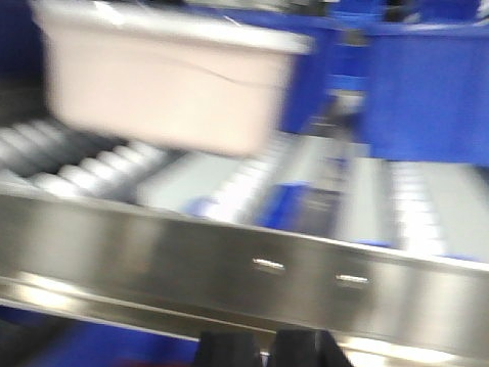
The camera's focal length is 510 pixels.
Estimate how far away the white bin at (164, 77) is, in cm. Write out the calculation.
Physical size ≈ 29.3 cm
Edges: (46, 58), (282, 96)
Size in pixels = sqrt((282 - 46)^2 + (96 - 58)^2) = 239 px
Depth = focal length * physical size / size in pixels = 510 * 29.3 / 239 = 62.5 cm
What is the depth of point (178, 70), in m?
0.57
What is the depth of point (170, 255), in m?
0.35
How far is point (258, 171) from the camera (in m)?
0.57
